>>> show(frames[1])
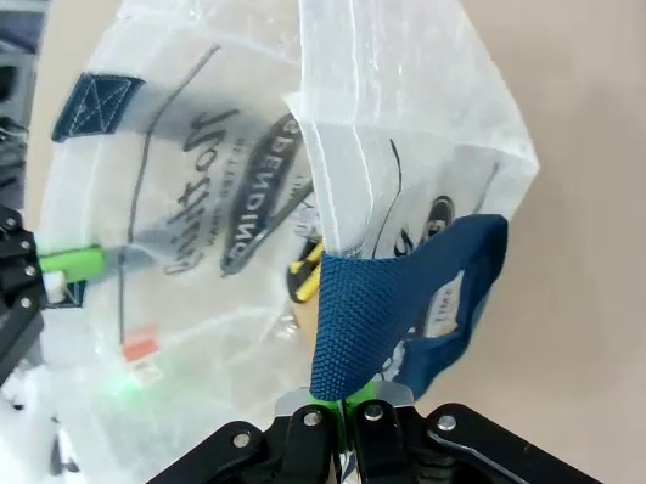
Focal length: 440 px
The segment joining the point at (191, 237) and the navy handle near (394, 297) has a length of 0.22 m.
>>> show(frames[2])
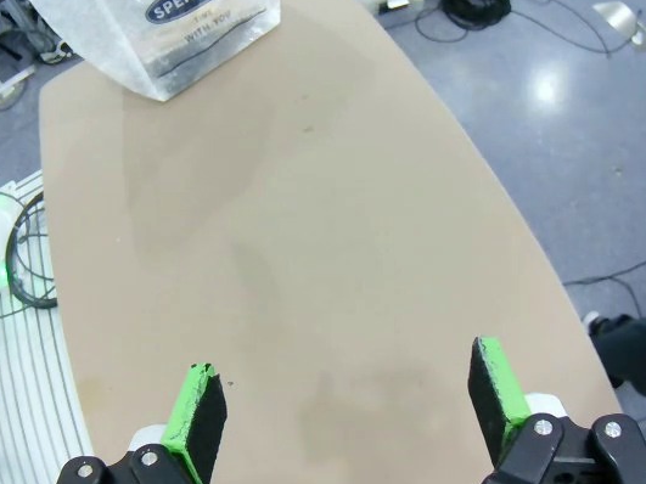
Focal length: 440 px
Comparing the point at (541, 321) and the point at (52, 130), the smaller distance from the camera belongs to the point at (541, 321).
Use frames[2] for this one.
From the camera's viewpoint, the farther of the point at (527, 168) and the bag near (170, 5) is the point at (527, 168).
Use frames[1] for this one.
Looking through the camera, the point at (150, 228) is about 0.26 m away.
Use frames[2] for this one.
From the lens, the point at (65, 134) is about 0.63 m away.
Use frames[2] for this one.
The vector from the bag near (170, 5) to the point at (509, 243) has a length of 0.55 m.
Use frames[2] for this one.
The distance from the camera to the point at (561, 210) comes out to 1.47 m.
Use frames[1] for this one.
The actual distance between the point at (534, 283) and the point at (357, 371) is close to 0.30 m.
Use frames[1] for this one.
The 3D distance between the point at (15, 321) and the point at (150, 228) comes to 0.11 m.
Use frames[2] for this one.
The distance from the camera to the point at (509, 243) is 0.50 m.
